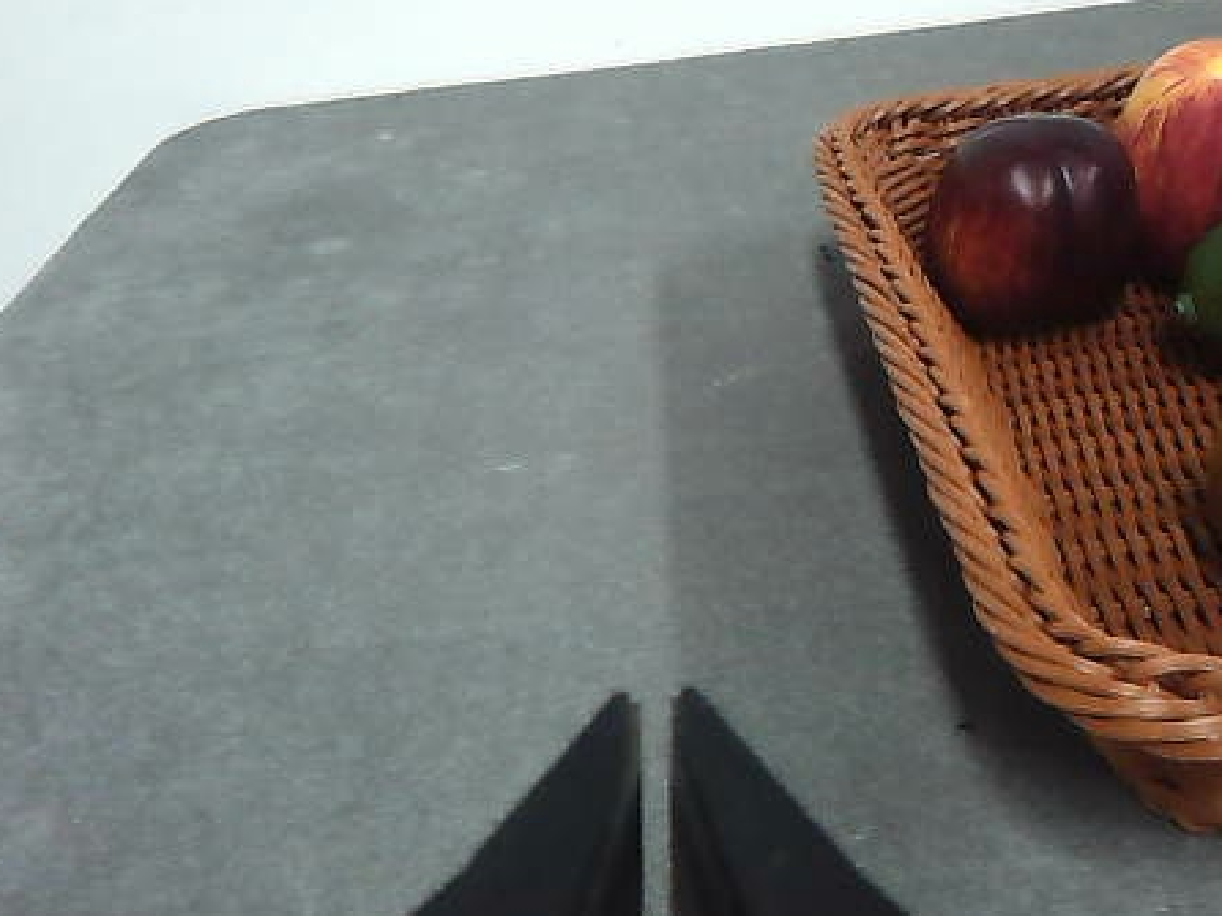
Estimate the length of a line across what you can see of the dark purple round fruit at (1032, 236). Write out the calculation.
Actual span ≈ 6.3 cm
Edge pixels: (1007, 119), (1051, 325)
Span in the image = √((1051 − 1007)² + (325 − 119)²) = 211 px
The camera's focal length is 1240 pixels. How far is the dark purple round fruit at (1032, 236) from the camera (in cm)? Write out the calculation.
Depth = focal length × actual span / span in the image = 1240 × 6.3 / 211 = 37.0 cm
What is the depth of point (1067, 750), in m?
0.263
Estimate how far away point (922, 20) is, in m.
0.709
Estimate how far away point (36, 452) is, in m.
0.417
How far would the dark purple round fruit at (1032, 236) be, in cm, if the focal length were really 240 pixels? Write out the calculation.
Depth = focal length × actual span / span in the image = 240 × 6.3 / 211 = 7.2 cm
